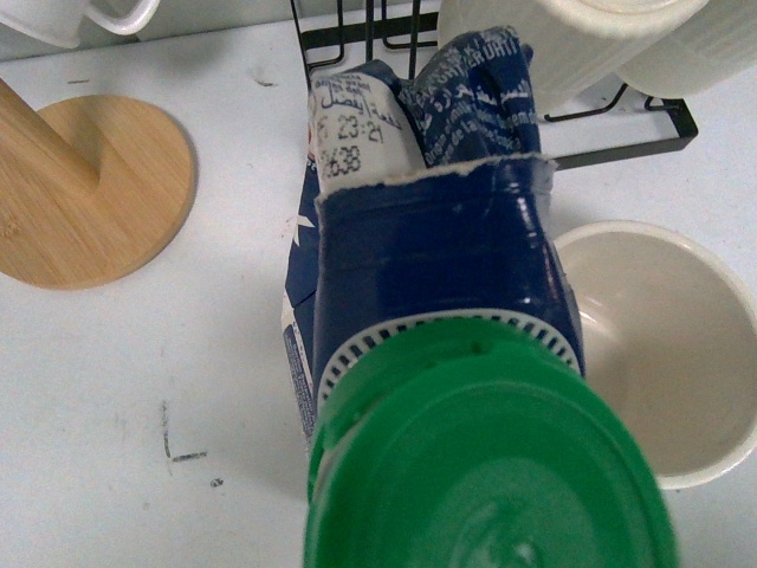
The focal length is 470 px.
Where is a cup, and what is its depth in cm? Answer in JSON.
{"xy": [662, 343], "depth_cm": 20.8}
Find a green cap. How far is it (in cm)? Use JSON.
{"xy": [485, 463], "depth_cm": 5.8}
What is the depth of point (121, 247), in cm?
25.1
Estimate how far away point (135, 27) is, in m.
0.21
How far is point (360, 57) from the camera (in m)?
0.30
